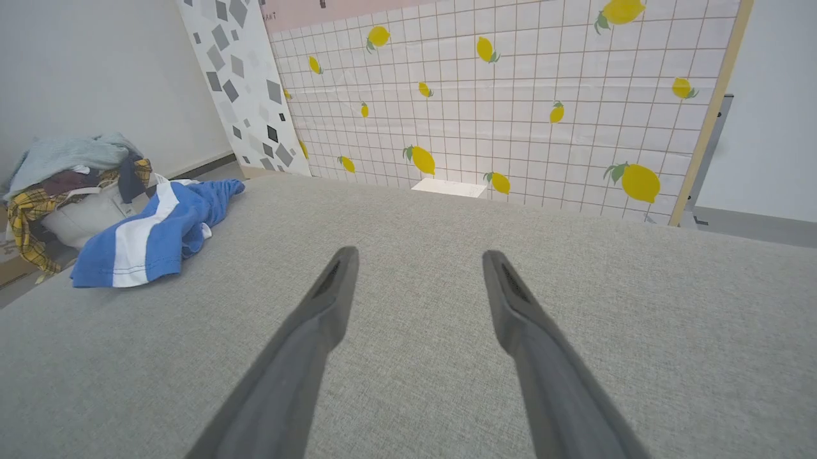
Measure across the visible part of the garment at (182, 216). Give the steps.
Actual size ≈ 22.7 cm
Edge pixels: (96, 286), (229, 179)
Size in the image = √((229 - 96)² + (286 - 179)²) = 171 px
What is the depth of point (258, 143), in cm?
144.1
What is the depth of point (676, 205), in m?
0.704
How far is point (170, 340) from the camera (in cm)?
26.2
